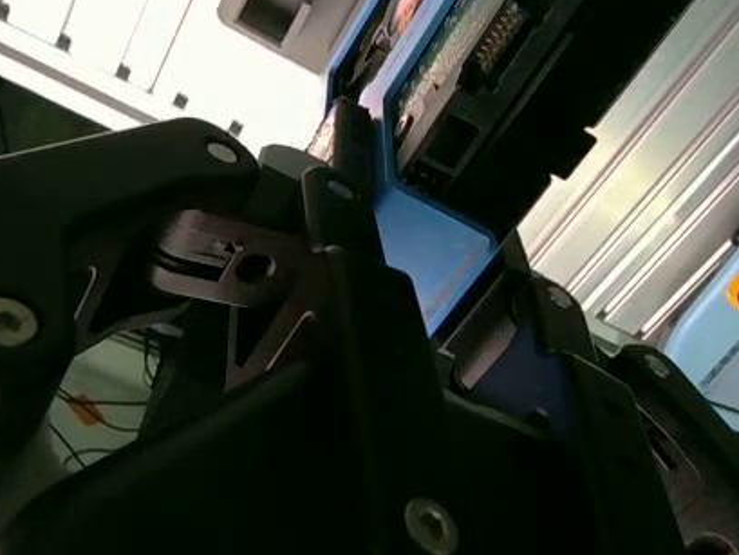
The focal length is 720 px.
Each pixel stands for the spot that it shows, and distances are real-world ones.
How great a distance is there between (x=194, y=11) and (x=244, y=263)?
14.55 inches

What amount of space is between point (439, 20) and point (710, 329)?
1.476 feet

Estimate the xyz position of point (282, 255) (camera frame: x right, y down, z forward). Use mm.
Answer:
(-13, -3, 110)

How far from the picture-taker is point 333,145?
0.14 metres

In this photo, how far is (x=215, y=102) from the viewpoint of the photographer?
0.46 m

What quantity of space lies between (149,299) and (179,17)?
14.84 inches

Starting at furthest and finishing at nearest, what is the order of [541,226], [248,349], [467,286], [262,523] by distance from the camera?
[541,226] > [467,286] > [248,349] > [262,523]

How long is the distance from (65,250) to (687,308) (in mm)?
518

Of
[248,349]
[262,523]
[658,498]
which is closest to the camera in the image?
[262,523]

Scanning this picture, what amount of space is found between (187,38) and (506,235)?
0.36 m

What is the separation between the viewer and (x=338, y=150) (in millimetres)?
138

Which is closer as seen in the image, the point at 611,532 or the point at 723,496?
the point at 611,532

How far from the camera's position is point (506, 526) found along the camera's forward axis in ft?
0.26

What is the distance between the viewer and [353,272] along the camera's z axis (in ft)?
0.31

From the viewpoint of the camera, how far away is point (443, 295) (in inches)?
5.62

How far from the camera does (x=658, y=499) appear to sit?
0.285 ft

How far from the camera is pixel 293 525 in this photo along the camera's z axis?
6.8cm

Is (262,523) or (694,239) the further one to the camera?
(694,239)

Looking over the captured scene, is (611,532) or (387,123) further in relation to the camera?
(387,123)

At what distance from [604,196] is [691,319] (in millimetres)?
110

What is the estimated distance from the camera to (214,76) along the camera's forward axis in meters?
0.45

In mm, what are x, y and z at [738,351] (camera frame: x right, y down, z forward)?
(276, 55, 540)

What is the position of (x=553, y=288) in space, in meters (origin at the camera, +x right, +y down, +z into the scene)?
(0.034, 0.002, 0.132)
